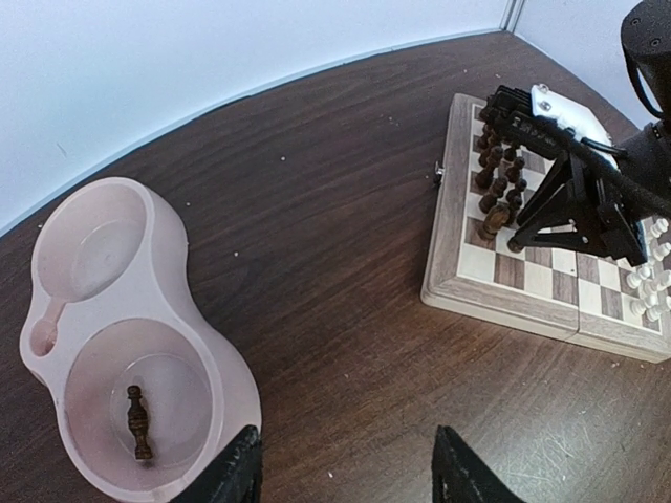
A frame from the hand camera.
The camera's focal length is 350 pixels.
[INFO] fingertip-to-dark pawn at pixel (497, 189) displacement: right by 130 mm / up by 27 mm / forward by 224 mm
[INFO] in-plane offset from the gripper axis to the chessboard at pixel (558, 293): right by 186 mm / down by 52 mm
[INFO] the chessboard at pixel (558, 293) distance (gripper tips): 261 mm
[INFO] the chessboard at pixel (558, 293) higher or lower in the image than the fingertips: higher
